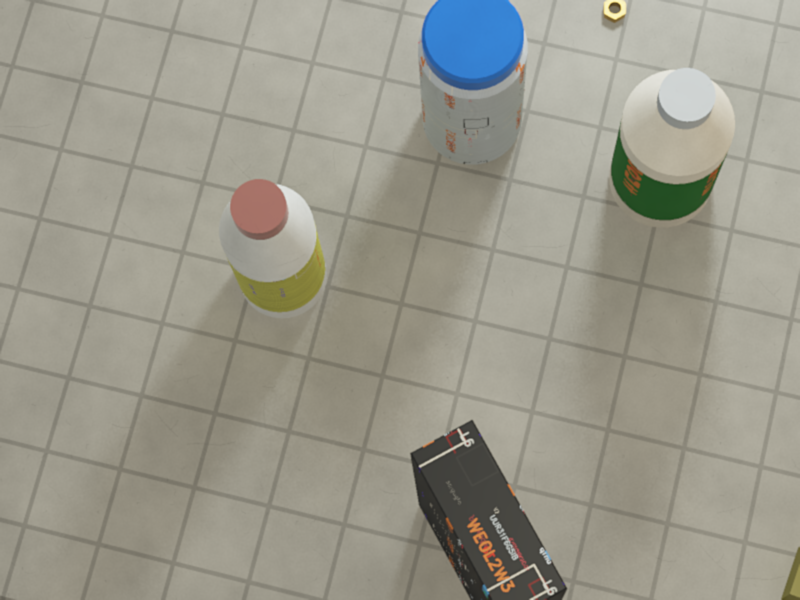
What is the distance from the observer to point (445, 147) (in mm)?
1140

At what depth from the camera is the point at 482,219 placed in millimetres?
1153

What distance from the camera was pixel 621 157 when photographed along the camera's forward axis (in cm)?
108.6

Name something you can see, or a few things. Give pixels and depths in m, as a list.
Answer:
- jar [472, 78]: 1.028 m
- bottle [670, 147]: 1.039 m

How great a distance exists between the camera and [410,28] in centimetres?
118.5

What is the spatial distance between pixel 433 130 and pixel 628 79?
13.2cm

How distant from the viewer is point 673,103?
1016 mm

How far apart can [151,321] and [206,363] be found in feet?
0.139

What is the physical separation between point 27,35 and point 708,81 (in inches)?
17.12

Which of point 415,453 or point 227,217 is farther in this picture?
point 227,217

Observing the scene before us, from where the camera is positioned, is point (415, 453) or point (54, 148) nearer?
point (415, 453)

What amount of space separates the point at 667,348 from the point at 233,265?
10.39 inches

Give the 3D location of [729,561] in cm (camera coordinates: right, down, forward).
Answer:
(18.9, 15.0, 109.8)

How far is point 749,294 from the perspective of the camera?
3.728 feet

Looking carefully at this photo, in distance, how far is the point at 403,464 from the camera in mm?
1118

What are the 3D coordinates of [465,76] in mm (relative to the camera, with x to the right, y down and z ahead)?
(35, -120, 1029)

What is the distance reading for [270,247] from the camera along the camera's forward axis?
103.0cm

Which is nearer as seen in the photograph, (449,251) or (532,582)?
(532,582)
